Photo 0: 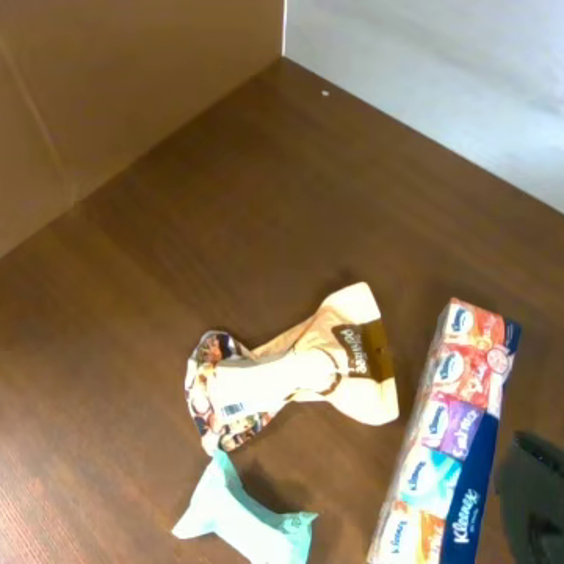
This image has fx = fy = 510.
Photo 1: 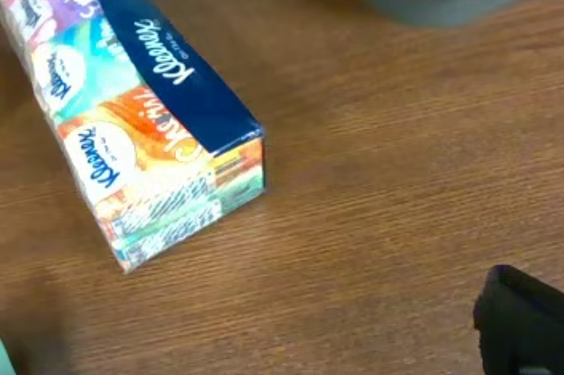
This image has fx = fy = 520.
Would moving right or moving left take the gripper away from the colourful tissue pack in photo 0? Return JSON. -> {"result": "left"}
